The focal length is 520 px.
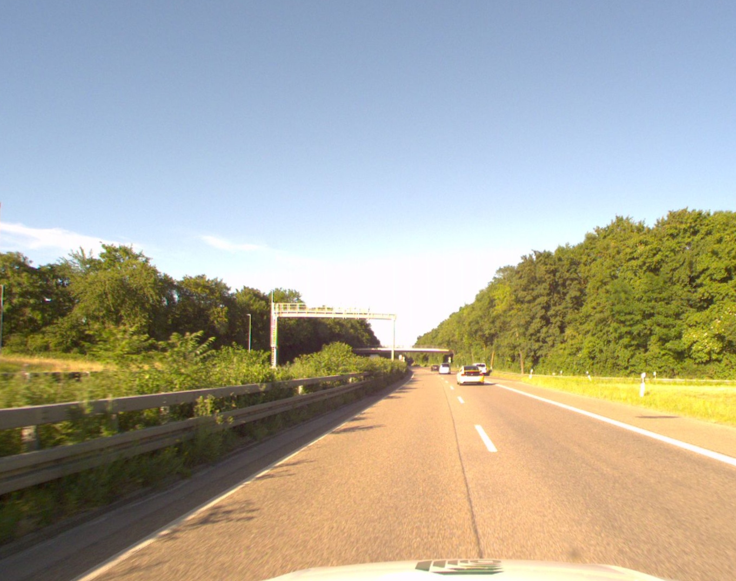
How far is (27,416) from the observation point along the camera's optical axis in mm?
5666

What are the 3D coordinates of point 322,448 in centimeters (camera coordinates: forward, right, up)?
(962, -77, -288)

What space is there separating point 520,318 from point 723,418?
48.3 meters

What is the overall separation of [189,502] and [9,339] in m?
82.1

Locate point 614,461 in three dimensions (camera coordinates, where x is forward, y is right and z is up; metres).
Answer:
(7.33, 3.80, -2.58)

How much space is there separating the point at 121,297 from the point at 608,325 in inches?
2661

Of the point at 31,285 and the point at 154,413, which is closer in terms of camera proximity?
the point at 154,413

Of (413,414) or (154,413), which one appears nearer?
(154,413)

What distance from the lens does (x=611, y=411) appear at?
15.0 meters

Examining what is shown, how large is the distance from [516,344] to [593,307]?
1167 cm

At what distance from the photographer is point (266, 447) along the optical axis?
32.8 ft

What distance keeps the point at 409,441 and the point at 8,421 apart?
652 cm

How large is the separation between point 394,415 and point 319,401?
8.33 ft

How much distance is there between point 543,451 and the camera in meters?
8.43

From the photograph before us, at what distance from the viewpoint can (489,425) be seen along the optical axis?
1241cm

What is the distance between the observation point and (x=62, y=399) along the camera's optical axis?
721 cm

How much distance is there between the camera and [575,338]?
53.5m

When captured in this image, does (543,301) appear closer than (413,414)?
No

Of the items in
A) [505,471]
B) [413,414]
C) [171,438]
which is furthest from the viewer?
[413,414]

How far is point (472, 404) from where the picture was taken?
19.3m

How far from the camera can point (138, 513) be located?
577 centimetres

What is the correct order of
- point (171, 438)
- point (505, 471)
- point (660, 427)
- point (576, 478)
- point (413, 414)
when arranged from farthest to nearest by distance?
1. point (413, 414)
2. point (660, 427)
3. point (171, 438)
4. point (505, 471)
5. point (576, 478)

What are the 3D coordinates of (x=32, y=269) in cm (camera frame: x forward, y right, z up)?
(8385, -4621, 223)
